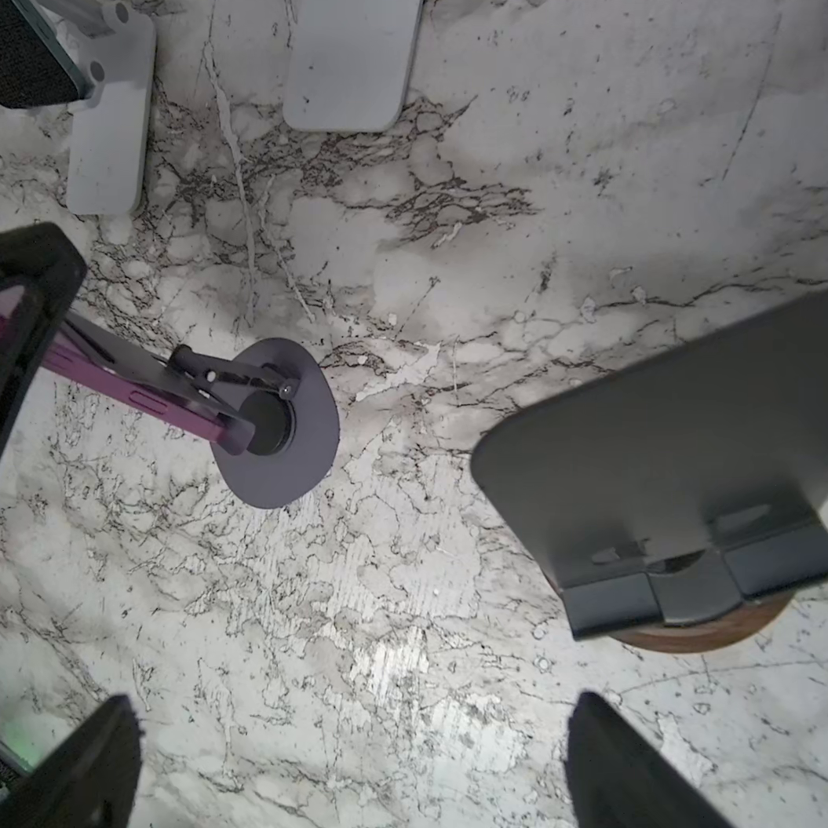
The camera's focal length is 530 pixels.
For a straight-on approach to the empty dark stand at (694,423), what lateral and vertical repositioning does the gripper need first?
1) left: 6.0cm, then down: 4.7cm
2) right: 6.0cm, then up: 4.7cm
3) left: 6.0cm, then up: 4.7cm
4) right: 6.0cm, then down: 4.7cm
Answer:
2)
If you want to line up with the phone stand at (293,474), is it a left or a right move?
1) right
2) left
Answer:
2)
How far left/right must the TCP travel to sit in line with the purple phone at (139,395)?
1) left: 7.6cm
2) right: 7.6cm
Answer:
1)
Advance the TCP 1cm along its approach direction: would it remain short of the empty dark stand at (694,423)?
1) No
2) Yes
Answer:
2)
How far vertically does the purple phone at (139,395) sit from the gripper's forward line, in the gripper's own frame?
Answer:
Up: 1.6cm.
what's the forward distance to the phone stand at (293,474) from the fingertips along the gripper's axis
1) 11.0cm
2) 18.2cm
Answer:
2)
